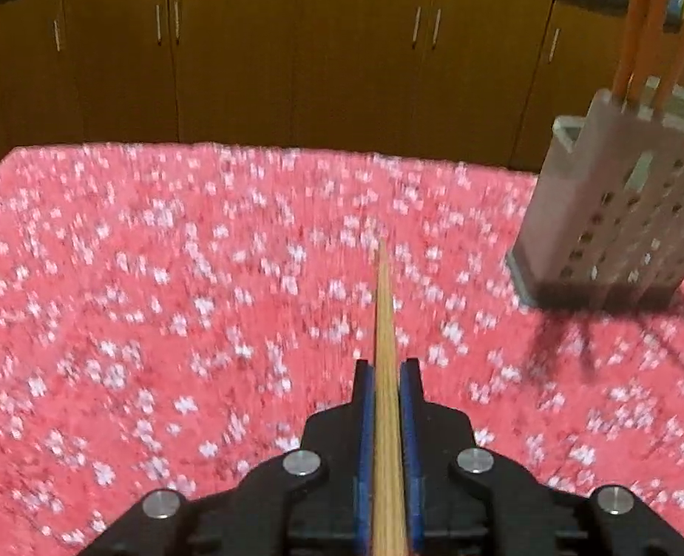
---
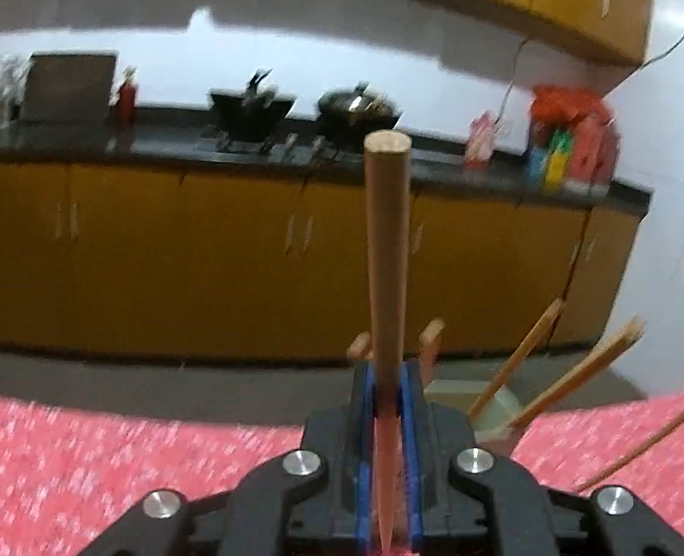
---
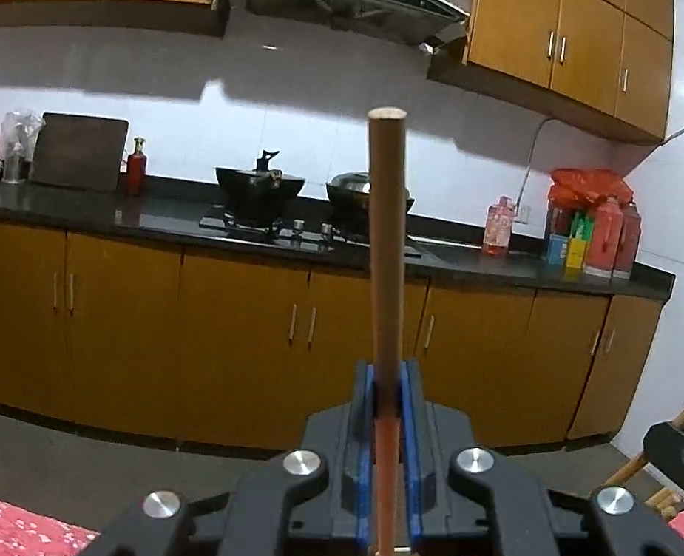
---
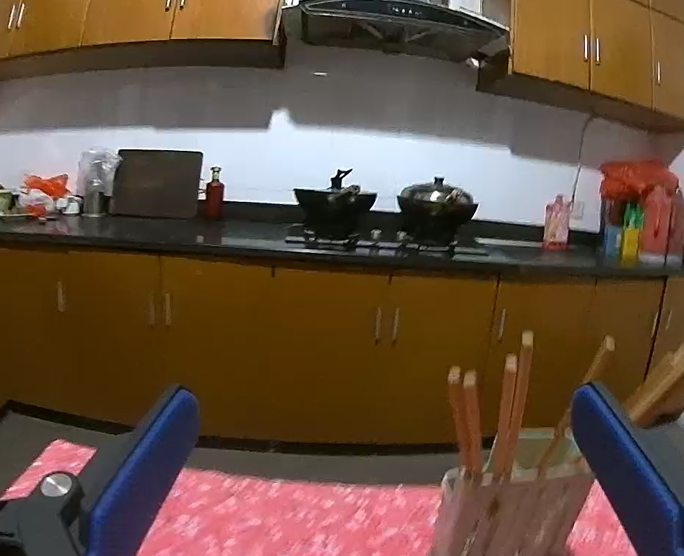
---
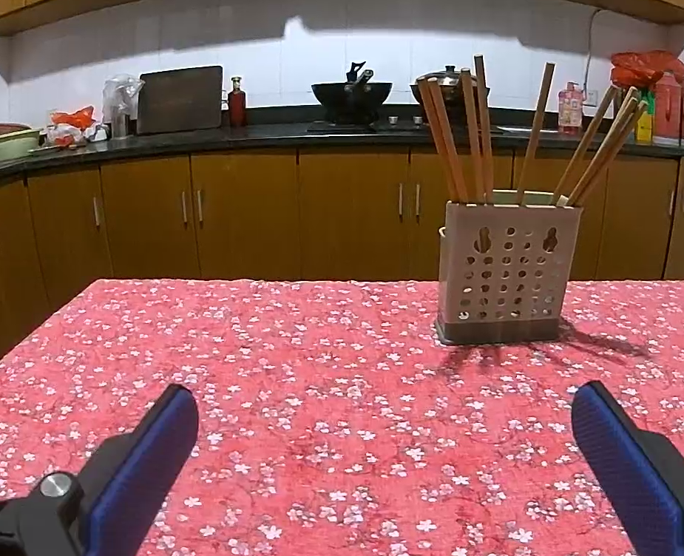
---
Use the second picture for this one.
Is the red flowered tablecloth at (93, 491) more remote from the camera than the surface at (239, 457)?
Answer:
no
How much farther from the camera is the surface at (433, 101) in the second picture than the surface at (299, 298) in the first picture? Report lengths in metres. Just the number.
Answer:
1.65
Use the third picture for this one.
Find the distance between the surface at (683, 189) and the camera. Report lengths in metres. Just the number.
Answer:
1.57
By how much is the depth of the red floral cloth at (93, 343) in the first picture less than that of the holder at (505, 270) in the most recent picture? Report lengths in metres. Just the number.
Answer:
0.18
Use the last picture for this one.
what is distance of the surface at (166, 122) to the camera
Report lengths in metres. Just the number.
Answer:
1.89
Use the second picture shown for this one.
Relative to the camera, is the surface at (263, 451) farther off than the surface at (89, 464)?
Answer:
yes
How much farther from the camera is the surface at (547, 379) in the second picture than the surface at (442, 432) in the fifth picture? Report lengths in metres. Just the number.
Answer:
1.45
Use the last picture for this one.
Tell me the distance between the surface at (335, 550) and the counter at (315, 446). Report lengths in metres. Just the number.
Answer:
0.09
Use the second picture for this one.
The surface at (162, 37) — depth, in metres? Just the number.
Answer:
1.55
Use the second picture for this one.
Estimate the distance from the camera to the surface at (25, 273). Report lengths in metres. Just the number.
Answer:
1.25
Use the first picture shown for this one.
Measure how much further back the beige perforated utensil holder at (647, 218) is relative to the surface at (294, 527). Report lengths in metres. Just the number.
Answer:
0.15
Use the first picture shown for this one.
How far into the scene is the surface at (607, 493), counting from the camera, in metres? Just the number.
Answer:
0.06
